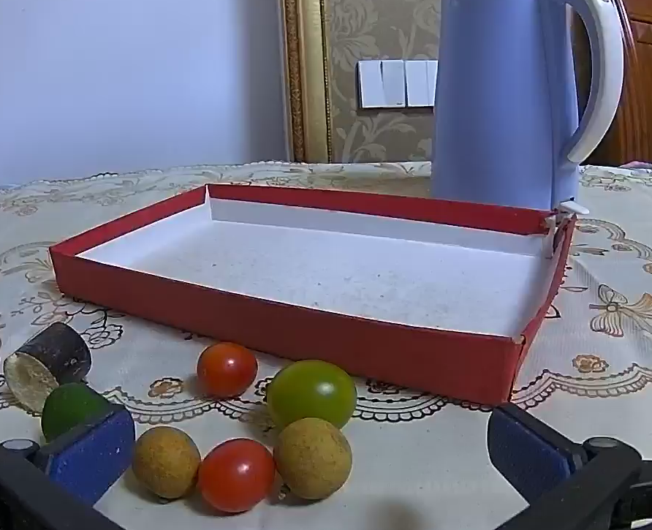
1. closest to cam between the tabletop at pixel x=429, y=471 and the spot at pixel x=395, y=308?
1) the spot at pixel x=395, y=308
2) the tabletop at pixel x=429, y=471
2) the tabletop at pixel x=429, y=471
2. Work out how far the empty red tray at pixel x=290, y=329 is from the camera's viewpoint.
1) 12.7 cm
2) 26.0 cm
2) 26.0 cm
3. does the camera sit more than 56 cm from the spot at pixel x=329, y=55
1) Yes
2) No
1) Yes
4. Which has the lower depth value, the spot at pixel x=68, y=171 or the spot at pixel x=68, y=209?
1) the spot at pixel x=68, y=209
2) the spot at pixel x=68, y=171
1) the spot at pixel x=68, y=209
5. Work out how far the spot at pixel x=288, y=516 is from the camera's viewpoint.
1) 10.3 cm
2) 29.7 cm
3) 17.5 cm
3) 17.5 cm
